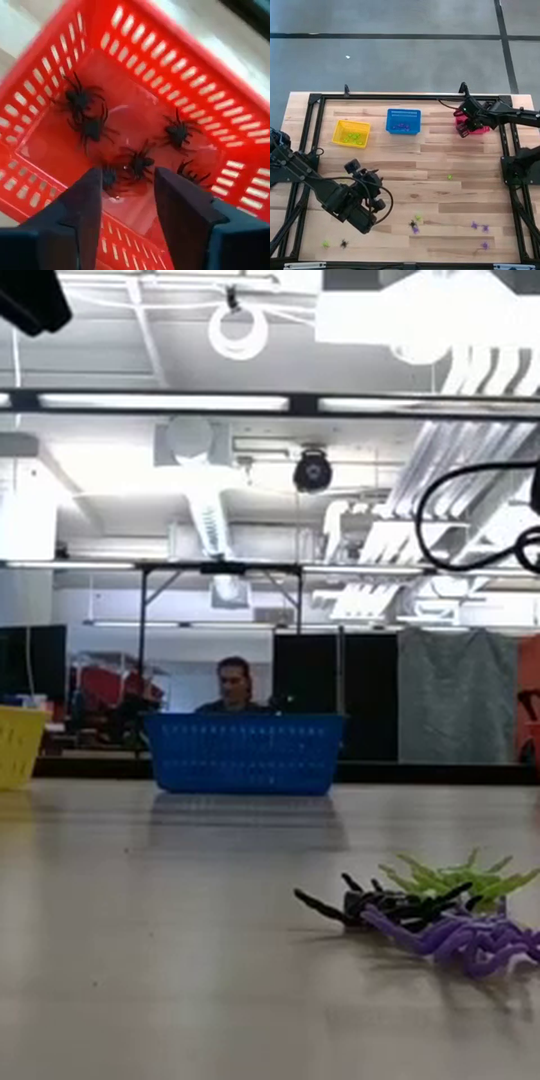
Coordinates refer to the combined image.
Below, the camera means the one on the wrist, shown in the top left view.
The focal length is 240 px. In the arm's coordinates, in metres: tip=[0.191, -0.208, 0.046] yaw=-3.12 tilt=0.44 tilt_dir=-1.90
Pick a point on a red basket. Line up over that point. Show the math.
Red basket: pixel (15, 150)
Where the gripper would land: (110, 167)
Gap right in the image ≈ -0.061 m
Gap up in the image ≈ 0.010 m
Image right, in the arm's axes = (cos(yaw), sin(yaw)) = (cos(-3.12), sin(-3.12)) = (-1.000, -0.022)
Image up, in the arm's axes = (-sin(yaw), cos(yaw)) = (0.022, -1.000)
Move = gap right × image right + gap up × image up = -0.061 × (-1.000, -0.022) + 0.010 × (0.022, -1.000) = (0.061, -0.009) m
New position = tip + move = (0.191, -0.208) + (0.061, -0.009) = (0.252, -0.217) m
Length of the move = √(0.061² + (-0.009)²) = 0.062 m
Lined up already (within 0.02 m)? 0.062 ≥ 0.02, so no
